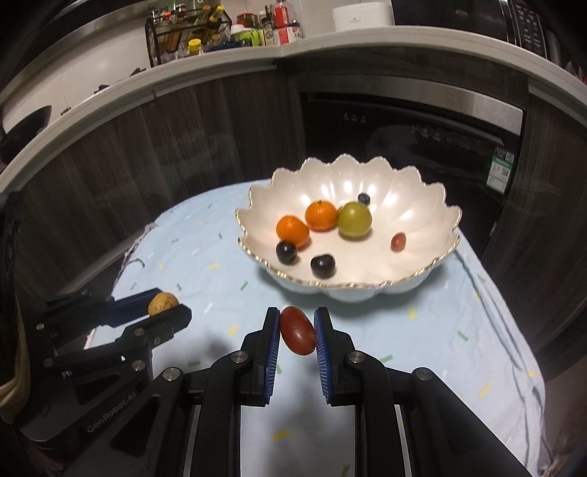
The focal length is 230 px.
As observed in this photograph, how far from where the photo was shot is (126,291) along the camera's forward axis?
0.281 metres

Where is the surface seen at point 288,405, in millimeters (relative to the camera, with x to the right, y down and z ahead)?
(-6, 131, 165)

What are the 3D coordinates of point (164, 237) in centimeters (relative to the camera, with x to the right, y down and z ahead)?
(-24.3, -3.0, 37.2)

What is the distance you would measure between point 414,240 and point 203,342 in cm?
28.8

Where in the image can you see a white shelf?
(330, 44)

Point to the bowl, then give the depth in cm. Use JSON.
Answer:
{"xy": [366, 290], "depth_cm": 17.1}

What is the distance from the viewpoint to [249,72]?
1.514 ft

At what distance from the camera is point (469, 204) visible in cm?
35.9

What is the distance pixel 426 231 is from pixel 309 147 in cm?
51.9

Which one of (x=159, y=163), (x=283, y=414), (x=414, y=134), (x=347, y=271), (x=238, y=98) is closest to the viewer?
(x=283, y=414)

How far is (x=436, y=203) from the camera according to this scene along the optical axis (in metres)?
0.261

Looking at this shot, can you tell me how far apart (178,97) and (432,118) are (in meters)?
0.564

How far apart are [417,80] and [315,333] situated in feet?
1.548

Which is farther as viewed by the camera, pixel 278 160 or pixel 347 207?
pixel 278 160

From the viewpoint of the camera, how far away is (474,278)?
0.711ft

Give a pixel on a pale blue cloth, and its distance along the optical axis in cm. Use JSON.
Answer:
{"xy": [205, 264], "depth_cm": 30.9}

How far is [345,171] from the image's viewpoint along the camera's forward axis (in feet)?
1.193

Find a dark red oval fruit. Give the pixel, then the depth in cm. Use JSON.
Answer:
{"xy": [298, 331], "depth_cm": 11.1}

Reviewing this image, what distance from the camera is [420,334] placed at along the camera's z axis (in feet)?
0.625

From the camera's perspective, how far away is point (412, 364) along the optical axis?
17.1cm

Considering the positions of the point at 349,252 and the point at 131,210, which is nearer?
the point at 349,252
